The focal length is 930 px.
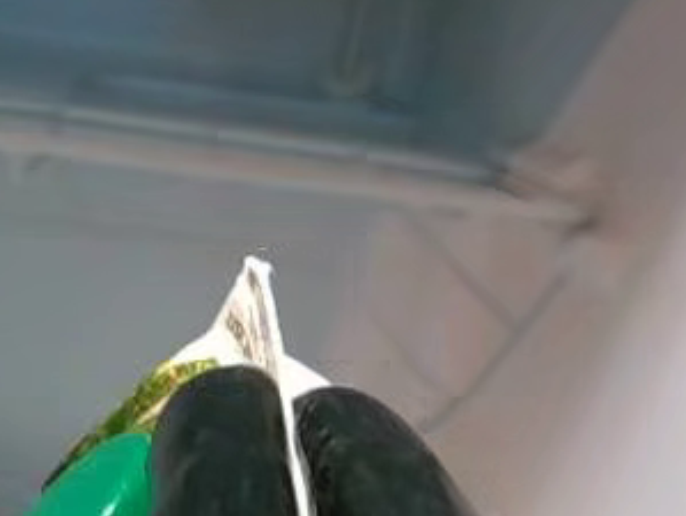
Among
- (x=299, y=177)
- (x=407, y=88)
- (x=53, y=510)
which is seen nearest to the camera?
(x=53, y=510)

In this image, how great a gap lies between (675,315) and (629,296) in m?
0.025

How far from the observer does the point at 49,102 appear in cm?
37.1

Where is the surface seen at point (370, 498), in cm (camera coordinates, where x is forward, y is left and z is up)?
(7.0, -0.2, -1.8)

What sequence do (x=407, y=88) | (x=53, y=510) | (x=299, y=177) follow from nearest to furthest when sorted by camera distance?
1. (x=53, y=510)
2. (x=299, y=177)
3. (x=407, y=88)

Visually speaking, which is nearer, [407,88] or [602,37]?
[602,37]

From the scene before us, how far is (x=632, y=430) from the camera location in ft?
0.924

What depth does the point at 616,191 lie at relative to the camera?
1.029ft

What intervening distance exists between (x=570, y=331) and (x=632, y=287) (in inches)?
1.39

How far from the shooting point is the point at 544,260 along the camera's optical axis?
344mm

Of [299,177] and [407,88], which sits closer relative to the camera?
[299,177]

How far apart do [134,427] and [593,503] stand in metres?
0.210

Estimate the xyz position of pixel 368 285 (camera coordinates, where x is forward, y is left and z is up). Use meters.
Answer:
(0.406, -0.009, -0.012)

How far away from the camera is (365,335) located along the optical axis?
41.2 cm

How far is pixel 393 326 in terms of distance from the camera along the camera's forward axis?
1.349 feet

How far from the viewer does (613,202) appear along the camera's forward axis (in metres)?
0.314

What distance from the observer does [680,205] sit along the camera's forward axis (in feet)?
0.920

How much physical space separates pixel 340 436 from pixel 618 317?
0.769ft

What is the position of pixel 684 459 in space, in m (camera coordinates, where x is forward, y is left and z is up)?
(0.256, -0.089, -0.054)

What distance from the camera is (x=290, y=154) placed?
15.19 inches

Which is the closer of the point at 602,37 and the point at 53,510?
the point at 53,510

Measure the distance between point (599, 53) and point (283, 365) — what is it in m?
0.263

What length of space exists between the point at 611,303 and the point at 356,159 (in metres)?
0.123
